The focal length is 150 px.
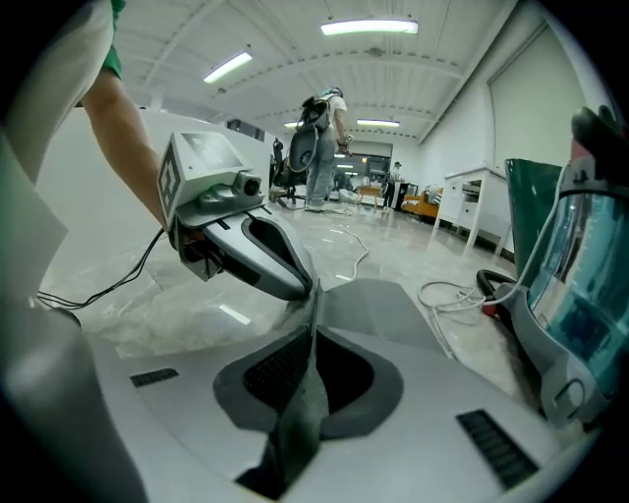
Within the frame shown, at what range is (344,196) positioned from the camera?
16.717 ft

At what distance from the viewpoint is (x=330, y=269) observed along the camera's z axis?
0.401m

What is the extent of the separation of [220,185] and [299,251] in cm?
10.5

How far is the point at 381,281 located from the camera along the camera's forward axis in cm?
36.0

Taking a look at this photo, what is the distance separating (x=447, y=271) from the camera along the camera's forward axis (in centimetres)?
45.1

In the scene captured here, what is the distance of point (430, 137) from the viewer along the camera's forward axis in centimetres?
295.6

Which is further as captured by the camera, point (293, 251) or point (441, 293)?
point (441, 293)

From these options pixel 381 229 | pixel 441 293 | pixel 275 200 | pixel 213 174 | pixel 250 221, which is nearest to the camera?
pixel 213 174

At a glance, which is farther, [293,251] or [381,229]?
[381,229]

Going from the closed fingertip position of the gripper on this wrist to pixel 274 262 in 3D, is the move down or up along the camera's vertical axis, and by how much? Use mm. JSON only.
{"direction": "up", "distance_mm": 47}

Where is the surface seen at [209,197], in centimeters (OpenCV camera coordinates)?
(-9.5, -5.3, 11.5)

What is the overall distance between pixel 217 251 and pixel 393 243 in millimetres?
783

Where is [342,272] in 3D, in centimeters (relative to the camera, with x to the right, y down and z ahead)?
(7.5, 4.5, 39.0)

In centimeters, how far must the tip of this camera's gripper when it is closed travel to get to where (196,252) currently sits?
13.8

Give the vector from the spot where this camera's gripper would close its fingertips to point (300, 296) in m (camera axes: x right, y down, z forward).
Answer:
(-0.005, -0.017, 0.023)

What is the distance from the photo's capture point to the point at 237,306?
241 millimetres

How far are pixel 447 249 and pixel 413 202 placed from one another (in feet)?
7.375

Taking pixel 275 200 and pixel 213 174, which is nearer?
pixel 213 174

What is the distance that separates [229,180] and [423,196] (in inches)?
111.18

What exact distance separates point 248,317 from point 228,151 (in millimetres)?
235

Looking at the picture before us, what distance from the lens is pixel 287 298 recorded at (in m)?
0.131

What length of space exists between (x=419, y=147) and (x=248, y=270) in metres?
6.440

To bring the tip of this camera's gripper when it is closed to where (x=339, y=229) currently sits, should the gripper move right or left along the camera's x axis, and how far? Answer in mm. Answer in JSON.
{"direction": "right", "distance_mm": 160}

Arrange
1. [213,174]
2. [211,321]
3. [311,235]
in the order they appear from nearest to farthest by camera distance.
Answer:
[213,174] < [211,321] < [311,235]

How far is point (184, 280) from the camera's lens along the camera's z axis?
0.917ft

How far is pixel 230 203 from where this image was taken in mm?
132

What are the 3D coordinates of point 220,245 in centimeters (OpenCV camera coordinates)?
(-7.8, -0.9, 11.2)
